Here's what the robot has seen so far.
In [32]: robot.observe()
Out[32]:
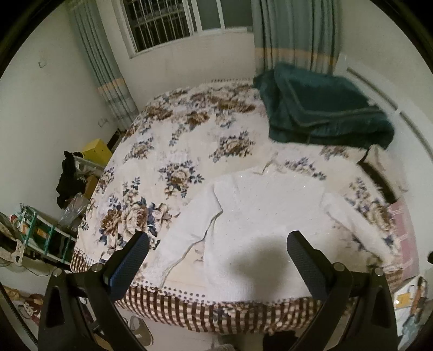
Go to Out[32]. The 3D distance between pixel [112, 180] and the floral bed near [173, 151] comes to 41.2 cm.
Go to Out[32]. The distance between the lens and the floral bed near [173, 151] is 86.7 cm.
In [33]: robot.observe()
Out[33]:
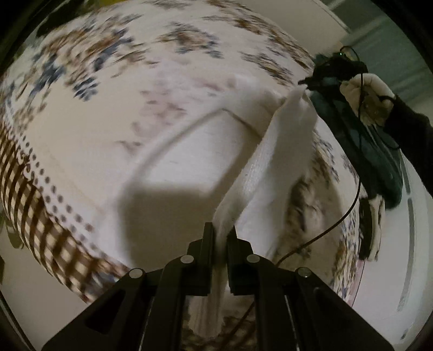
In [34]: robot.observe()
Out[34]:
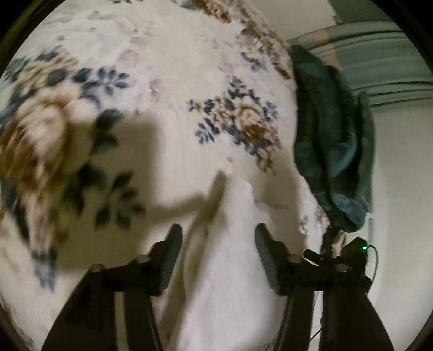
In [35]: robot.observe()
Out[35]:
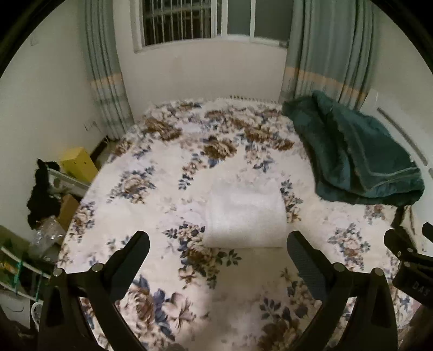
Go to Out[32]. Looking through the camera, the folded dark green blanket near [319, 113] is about 60.5 cm away.
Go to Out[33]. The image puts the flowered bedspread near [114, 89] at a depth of 21.2 cm.
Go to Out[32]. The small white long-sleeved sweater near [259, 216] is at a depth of 58.8 cm.
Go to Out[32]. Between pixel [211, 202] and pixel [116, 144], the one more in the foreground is pixel [211, 202].
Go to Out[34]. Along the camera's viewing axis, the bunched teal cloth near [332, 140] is 35.5 cm out.
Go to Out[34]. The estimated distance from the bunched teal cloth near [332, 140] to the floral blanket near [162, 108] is 41.3 cm.
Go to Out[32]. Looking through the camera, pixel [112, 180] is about 82.8 cm away.
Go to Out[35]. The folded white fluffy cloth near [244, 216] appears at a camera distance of 54.5 cm.
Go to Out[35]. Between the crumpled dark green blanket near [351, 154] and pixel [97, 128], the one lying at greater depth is pixel [97, 128].
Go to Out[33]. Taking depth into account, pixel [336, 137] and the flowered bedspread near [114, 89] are 78.9 cm apart.
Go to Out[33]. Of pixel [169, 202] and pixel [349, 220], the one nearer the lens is pixel [169, 202].
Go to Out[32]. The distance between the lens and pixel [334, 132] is 66.3 cm.
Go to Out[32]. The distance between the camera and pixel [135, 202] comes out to 70.0 cm.
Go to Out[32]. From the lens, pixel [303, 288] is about 40.3 cm away.
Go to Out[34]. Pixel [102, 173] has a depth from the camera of 11.3 cm.
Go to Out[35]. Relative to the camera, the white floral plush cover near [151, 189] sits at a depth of 61.1 cm.
